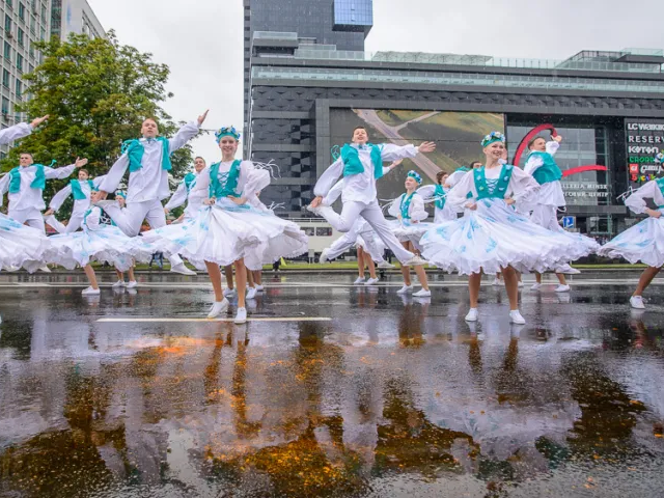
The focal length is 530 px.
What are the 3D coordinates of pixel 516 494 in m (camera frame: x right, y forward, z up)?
(0.70, 2.11, -0.94)

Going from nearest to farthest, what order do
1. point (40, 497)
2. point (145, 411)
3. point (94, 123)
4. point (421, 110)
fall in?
point (40, 497) < point (145, 411) < point (94, 123) < point (421, 110)

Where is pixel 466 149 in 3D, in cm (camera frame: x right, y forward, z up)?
(1343, 5493, 998)

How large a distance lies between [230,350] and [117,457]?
219cm

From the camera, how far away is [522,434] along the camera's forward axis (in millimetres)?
2720

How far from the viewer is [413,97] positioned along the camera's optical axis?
61.7 meters

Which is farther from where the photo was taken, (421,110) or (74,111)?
(421,110)

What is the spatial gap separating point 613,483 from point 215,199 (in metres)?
5.09

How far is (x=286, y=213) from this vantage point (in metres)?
57.6

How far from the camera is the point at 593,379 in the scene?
3.83 meters

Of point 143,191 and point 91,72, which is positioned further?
point 91,72

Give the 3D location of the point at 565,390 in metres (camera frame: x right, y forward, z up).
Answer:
(1.48, 3.51, -0.90)

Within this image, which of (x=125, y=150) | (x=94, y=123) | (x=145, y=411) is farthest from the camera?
(x=94, y=123)

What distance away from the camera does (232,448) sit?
2.42m

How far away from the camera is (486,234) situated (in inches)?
247

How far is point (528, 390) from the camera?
3487 mm

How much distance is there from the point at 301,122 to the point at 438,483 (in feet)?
205

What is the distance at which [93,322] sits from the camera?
592 centimetres

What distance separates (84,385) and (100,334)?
189 centimetres

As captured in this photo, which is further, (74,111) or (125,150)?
(74,111)

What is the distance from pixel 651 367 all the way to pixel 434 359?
158 centimetres

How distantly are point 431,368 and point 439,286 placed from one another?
7356 mm

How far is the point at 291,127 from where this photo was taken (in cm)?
6259
